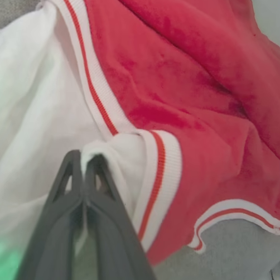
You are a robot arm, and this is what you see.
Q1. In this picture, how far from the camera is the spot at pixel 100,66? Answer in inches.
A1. 5.6 inches

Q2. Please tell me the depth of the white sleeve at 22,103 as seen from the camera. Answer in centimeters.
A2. 10.4 centimeters

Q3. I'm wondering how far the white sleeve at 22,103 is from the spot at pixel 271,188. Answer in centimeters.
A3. 22.9 centimeters

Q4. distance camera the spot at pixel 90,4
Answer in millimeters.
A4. 137 millimeters

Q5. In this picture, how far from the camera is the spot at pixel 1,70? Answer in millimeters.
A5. 95 millimeters

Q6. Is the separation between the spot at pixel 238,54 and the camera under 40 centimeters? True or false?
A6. True

